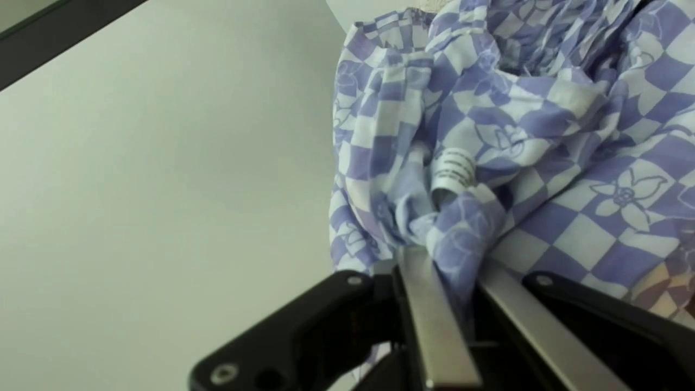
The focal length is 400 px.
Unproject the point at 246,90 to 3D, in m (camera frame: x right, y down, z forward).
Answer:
(-0.298, -0.311, 1.164)

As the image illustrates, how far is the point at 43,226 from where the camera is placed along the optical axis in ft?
3.199

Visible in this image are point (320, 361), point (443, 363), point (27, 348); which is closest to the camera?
point (443, 363)

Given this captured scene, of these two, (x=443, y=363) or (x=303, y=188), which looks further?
(x=303, y=188)

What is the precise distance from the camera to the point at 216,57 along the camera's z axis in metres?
1.178

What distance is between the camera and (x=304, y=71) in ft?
3.960

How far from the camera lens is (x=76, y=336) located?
0.936 m

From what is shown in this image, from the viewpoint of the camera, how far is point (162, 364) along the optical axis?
38.22 inches

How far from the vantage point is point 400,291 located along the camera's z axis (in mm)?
111

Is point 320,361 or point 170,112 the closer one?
point 320,361

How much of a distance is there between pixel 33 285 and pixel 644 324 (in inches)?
46.57

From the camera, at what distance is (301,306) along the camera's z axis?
0.106 metres

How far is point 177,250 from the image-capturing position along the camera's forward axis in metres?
1.019

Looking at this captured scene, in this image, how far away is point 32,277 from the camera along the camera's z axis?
0.943m

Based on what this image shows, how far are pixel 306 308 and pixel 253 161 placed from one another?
1.049 meters

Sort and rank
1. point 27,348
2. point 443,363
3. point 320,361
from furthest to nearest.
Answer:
point 27,348 → point 320,361 → point 443,363

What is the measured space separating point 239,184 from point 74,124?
461 mm

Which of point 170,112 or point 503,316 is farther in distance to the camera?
point 170,112

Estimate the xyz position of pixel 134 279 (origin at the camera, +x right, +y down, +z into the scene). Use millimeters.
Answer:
(-530, 204, 985)

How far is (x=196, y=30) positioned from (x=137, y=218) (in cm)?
58.8

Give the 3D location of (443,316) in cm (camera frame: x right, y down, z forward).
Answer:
(2.3, 2.9, 9.6)

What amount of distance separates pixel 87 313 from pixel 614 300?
111.9cm
